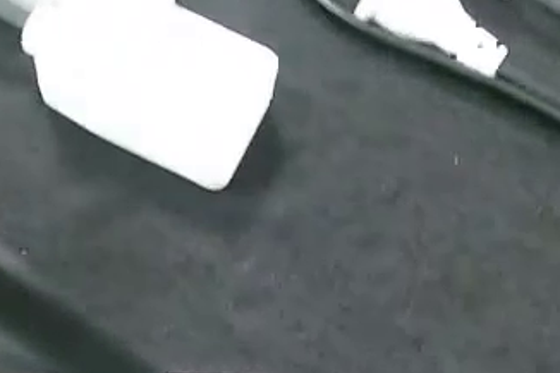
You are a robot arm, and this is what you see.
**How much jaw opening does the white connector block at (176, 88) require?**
Around 3.4 cm

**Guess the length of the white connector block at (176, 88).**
Around 5.7 cm

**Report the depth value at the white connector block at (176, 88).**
Around 17.0 cm

